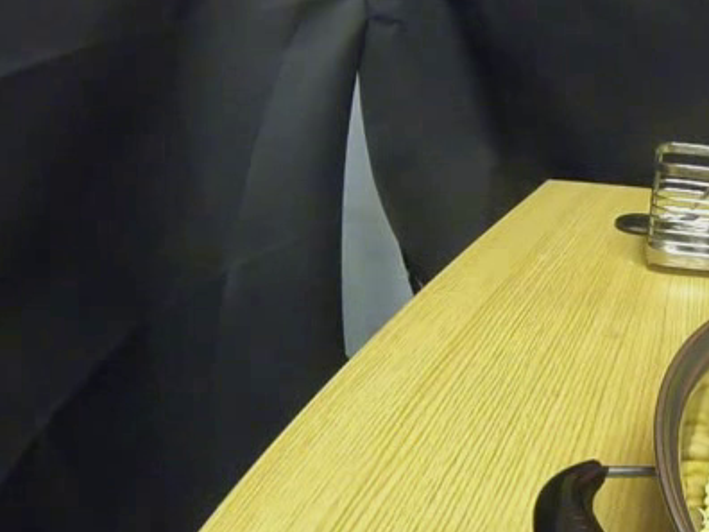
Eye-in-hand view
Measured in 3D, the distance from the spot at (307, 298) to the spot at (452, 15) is 481mm.
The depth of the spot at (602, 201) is 567mm.
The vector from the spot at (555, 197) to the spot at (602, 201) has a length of 50mm.
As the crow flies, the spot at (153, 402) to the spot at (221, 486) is 164mm.
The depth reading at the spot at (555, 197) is 587mm.
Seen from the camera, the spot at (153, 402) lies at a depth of 649mm.
